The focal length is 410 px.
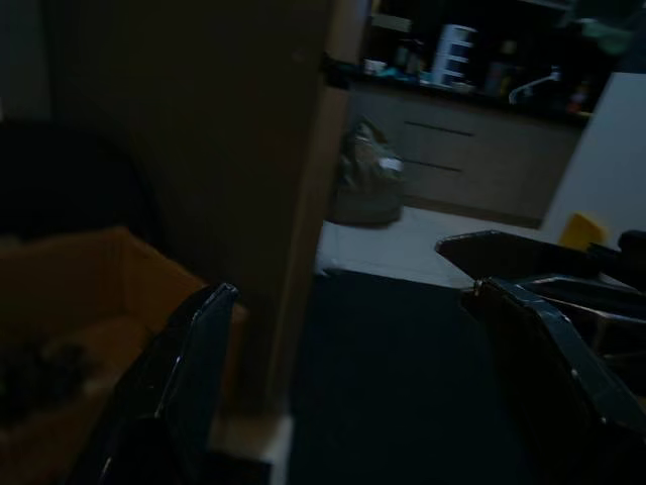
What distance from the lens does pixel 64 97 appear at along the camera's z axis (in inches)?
29.29

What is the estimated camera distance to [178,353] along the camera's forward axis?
7.6 centimetres

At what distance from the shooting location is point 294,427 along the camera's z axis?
0.999 metres

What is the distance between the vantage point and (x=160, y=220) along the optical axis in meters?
0.786

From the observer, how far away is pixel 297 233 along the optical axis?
81.1 centimetres

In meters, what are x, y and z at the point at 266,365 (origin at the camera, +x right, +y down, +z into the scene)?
(-0.131, 0.282, 0.922)

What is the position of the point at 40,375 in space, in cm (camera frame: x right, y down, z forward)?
(-36.4, 17.4, 52.4)

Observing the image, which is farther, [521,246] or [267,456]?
[267,456]

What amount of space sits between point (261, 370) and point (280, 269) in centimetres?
25.7

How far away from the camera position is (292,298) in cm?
86.3

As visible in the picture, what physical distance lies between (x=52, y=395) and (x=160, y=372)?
1.885ft

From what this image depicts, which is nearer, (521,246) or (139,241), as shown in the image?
(521,246)

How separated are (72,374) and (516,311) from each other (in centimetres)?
60.9

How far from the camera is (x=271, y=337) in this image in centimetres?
89.4

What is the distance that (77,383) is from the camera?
1.770ft

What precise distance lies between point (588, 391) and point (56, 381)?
24.49 inches

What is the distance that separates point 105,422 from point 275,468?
957 millimetres

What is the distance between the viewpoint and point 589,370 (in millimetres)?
71

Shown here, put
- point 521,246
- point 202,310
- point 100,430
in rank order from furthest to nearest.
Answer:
point 521,246 → point 202,310 → point 100,430

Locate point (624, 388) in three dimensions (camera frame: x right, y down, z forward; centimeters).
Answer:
(5.0, 2.5, 6.9)

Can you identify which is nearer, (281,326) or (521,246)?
(521,246)

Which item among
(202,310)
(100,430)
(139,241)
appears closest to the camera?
(100,430)

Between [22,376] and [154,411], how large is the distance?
1.964ft
